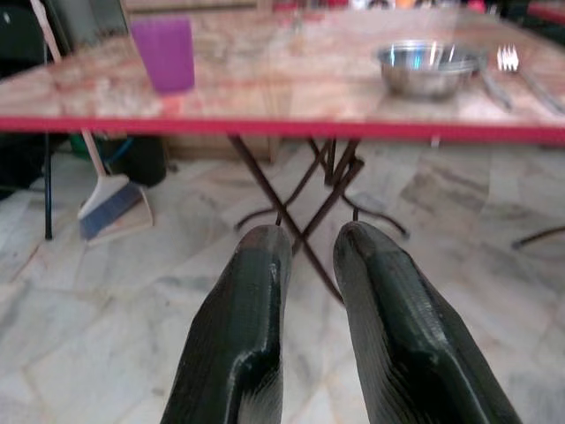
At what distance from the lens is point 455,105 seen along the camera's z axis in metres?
0.396

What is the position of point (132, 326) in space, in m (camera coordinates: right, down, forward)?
(-0.442, 0.334, 1.045)

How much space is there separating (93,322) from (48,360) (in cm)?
14.0

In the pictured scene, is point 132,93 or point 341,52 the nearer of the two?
point 132,93

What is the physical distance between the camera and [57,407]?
2.839 feet

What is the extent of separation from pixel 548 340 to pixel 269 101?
3.310 ft

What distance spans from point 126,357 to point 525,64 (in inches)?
42.11

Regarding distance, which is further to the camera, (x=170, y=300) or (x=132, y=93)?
(x=170, y=300)

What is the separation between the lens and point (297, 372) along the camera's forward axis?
3.014 ft

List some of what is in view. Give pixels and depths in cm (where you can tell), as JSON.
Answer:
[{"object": "cup", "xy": [161, 53], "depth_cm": 44.8}, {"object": "broom", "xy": [111, 200]}]

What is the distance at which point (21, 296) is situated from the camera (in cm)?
117.3

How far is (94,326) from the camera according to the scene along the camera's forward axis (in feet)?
3.455

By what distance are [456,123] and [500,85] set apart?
0.371ft

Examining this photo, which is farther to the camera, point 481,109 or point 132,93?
point 132,93

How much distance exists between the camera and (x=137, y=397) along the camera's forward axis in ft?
2.875

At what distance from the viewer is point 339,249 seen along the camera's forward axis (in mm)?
102

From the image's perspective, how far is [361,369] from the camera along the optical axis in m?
0.076

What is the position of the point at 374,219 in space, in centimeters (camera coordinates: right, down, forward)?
(35.2, 3.0, 140.1)
